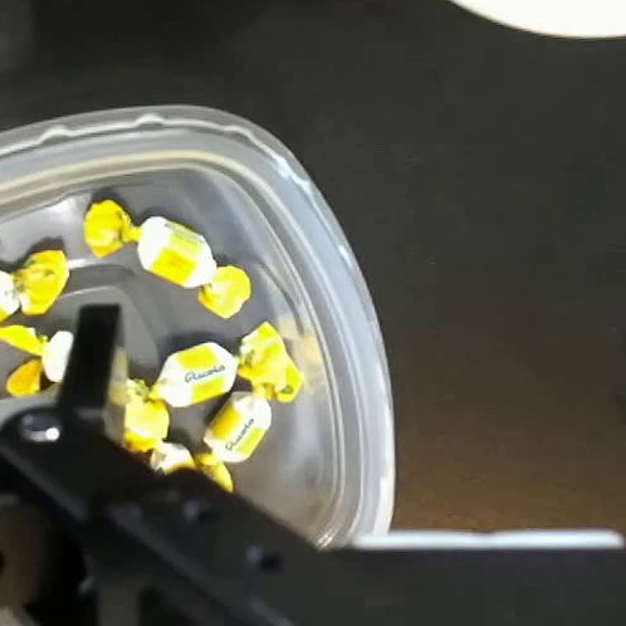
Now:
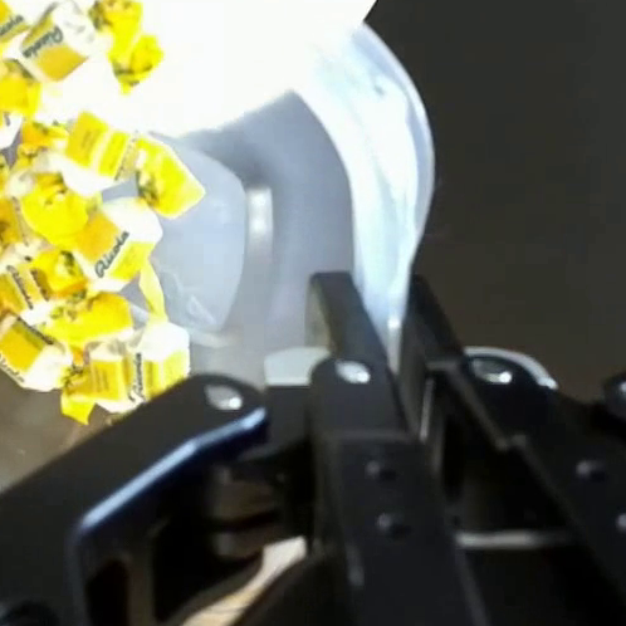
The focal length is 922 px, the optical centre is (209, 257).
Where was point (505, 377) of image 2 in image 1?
on the gripper
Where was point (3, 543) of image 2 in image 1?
on the gripper
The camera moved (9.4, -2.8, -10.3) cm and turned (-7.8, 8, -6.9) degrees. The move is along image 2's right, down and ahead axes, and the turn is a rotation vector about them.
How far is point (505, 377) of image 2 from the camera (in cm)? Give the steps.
Same point in image 1: it moves with the camera, so can't triangulate
Estimated depth ~ 12.8 cm
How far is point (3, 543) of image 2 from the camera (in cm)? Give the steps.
Same point in image 1: it moves with the camera, so can't triangulate
Estimated depth ~ 9.4 cm
